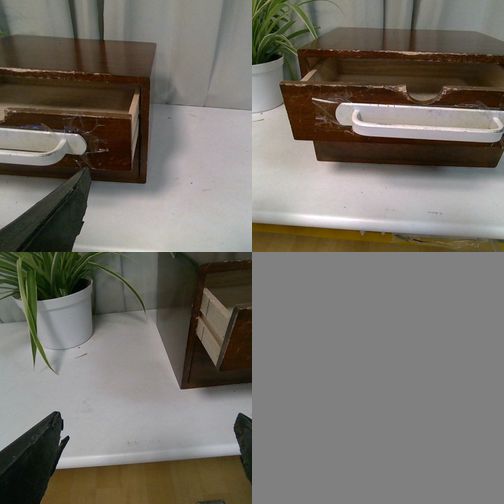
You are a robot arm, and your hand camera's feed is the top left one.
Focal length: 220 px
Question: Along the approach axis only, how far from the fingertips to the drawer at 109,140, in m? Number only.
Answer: 0.131

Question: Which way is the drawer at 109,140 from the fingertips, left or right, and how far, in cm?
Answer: 6.4 left

